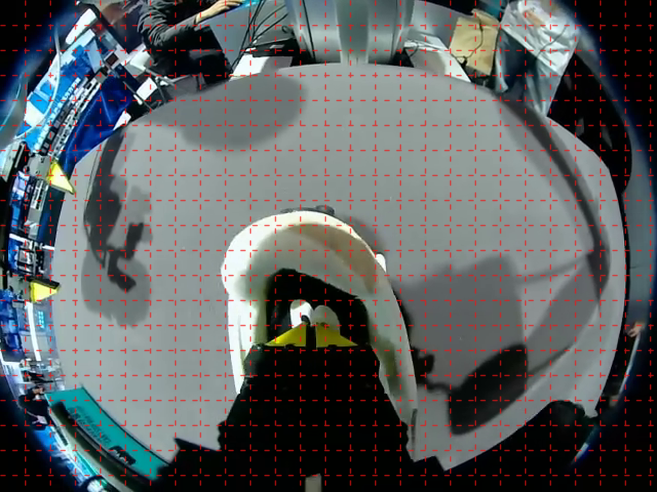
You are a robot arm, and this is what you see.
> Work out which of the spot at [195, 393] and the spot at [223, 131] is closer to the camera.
the spot at [195, 393]
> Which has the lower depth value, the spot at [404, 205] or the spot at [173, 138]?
the spot at [404, 205]
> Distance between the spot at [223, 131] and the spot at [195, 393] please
approx. 29.4 cm
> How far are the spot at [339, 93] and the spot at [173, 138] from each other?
approx. 22.8 cm
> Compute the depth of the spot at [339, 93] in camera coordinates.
approx. 20.5 cm
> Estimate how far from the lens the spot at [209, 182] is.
approx. 19.9 cm
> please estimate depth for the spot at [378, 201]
approx. 17.6 cm
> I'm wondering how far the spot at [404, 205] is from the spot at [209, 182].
approx. 19.1 cm
